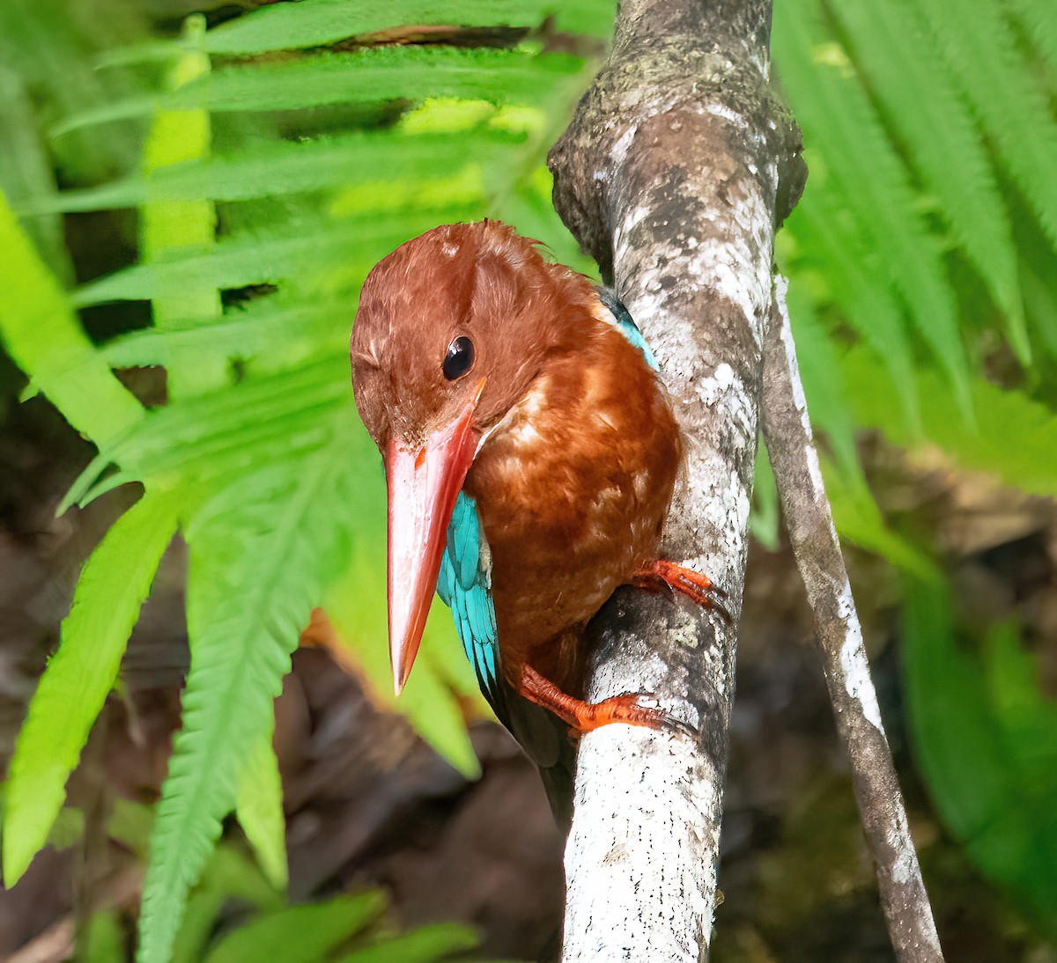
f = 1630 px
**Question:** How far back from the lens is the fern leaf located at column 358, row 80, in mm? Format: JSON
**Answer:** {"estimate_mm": 451}

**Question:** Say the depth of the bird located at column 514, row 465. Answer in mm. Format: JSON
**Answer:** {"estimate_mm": 388}

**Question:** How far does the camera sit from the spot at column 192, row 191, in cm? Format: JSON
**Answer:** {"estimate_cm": 44.0}

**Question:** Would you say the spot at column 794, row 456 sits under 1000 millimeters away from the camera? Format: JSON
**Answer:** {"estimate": true}

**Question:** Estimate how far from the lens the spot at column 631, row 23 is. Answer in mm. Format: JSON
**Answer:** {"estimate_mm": 446}

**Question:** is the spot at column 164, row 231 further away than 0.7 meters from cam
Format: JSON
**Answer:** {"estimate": false}

